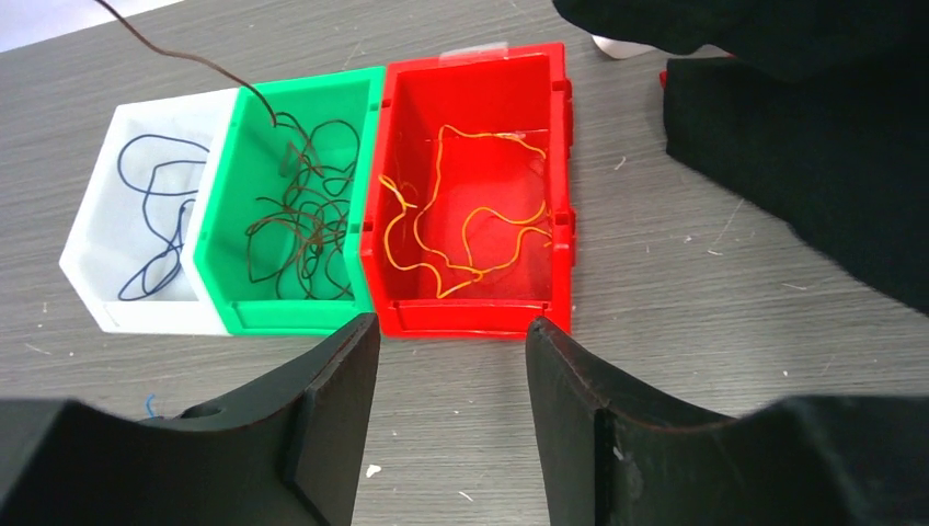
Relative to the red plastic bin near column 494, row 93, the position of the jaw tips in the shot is lower.
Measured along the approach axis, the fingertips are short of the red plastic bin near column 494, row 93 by 224 mm.
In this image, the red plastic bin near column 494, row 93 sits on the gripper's right.
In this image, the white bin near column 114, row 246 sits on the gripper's left.
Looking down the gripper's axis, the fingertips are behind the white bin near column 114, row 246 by 172 mm.
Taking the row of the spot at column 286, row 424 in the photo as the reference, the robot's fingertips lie above it.
